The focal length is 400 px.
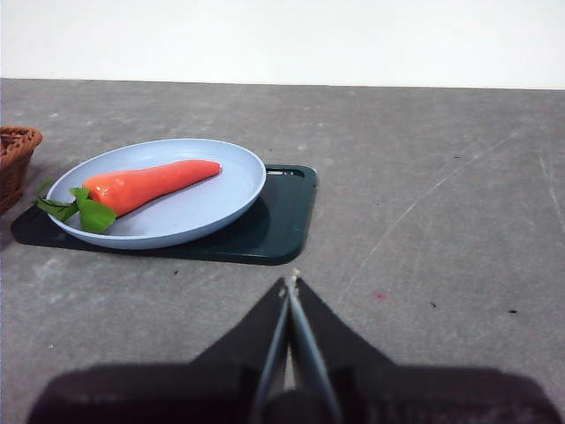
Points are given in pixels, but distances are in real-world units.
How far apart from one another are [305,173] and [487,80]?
462 mm

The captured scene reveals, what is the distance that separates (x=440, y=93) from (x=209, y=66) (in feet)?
1.403

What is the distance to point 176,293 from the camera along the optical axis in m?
0.300

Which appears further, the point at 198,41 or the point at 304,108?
the point at 198,41

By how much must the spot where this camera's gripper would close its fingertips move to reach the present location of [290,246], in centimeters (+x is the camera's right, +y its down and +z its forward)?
(0.0, 0.0, 21.1)

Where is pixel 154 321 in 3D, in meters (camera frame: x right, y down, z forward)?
(-0.094, 0.077, 0.278)

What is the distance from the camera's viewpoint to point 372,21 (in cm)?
68.4

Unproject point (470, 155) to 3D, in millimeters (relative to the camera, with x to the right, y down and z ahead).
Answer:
(219, -67, 483)

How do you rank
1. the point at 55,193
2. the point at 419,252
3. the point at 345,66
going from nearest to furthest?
the point at 419,252, the point at 55,193, the point at 345,66

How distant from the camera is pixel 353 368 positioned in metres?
0.058

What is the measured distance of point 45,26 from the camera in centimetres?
77.9

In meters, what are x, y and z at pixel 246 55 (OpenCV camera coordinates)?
(-0.080, -0.292, 0.748)

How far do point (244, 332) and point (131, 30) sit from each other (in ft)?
2.670

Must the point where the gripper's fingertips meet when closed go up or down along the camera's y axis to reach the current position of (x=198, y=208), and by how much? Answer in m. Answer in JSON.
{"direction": "up", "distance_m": 0.032}

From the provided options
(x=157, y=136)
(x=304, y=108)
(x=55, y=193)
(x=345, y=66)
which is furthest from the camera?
(x=345, y=66)

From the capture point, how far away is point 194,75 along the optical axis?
0.784m

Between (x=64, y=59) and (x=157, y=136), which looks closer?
(x=157, y=136)

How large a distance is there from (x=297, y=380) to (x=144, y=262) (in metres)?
0.252

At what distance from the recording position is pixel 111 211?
0.339m

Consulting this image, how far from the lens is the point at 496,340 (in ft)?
0.847

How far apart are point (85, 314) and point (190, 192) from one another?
16.2cm

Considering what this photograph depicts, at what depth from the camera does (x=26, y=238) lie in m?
0.353

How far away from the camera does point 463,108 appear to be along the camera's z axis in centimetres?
62.5

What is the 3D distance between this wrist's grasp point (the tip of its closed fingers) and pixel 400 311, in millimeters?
180

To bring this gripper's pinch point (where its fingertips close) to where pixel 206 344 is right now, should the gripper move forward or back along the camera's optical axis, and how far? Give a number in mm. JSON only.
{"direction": "forward", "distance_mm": 138}

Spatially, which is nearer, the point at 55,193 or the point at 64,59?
the point at 55,193

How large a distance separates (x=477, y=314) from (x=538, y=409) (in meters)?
0.248
